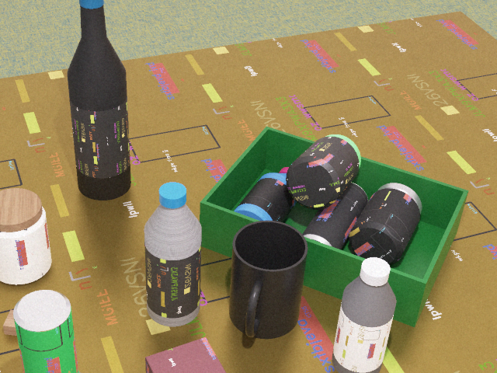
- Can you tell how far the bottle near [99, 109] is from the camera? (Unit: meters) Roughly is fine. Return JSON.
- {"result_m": 1.07}
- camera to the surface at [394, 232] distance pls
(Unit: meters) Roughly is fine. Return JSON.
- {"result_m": 1.04}
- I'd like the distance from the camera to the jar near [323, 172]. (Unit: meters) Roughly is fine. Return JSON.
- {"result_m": 1.03}
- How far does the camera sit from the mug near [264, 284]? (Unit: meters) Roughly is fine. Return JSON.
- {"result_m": 0.92}
